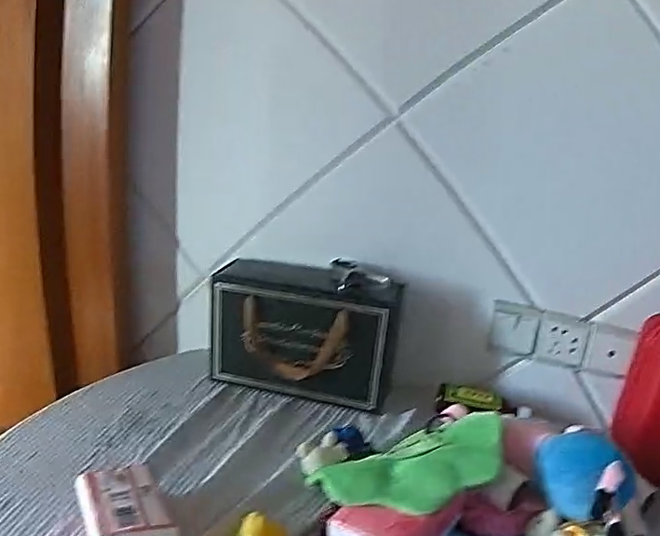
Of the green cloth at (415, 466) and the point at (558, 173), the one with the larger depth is the point at (558, 173).
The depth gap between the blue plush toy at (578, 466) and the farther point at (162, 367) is 406 mm.
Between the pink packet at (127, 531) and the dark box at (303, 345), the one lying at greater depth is the dark box.
